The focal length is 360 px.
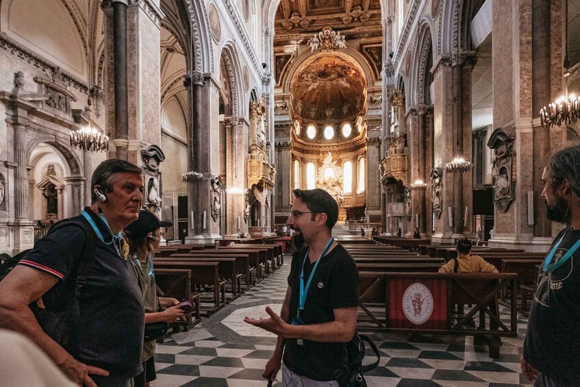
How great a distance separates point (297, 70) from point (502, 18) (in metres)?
24.6

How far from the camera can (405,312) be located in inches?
189

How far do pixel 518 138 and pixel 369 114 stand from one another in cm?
2393

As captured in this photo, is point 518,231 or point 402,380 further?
point 518,231

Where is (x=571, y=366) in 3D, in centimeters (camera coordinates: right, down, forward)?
(121, 74, 154)

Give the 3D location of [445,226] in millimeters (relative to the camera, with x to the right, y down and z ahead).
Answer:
(5429, 1148, 12531)

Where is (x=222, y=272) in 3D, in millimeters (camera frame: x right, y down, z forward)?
(-1445, 1711, 7727)

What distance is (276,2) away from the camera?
2570 cm

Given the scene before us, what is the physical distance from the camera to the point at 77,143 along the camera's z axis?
27.9ft

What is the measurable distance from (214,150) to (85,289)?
546 inches

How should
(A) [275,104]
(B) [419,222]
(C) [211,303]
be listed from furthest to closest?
(A) [275,104] → (B) [419,222] → (C) [211,303]

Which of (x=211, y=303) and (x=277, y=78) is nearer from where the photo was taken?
(x=211, y=303)

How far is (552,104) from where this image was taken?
20.2 feet

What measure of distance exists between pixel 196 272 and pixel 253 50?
18.2m

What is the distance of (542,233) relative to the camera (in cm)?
776

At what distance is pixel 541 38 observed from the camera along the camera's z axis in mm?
7777

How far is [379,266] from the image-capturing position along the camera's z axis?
578 cm

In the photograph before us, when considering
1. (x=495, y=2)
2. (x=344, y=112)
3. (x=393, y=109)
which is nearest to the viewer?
(x=495, y=2)

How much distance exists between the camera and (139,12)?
9297 mm

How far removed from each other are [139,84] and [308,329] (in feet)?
30.4

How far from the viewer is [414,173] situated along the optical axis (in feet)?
56.3

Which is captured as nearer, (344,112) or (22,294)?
(22,294)

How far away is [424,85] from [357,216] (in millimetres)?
19624
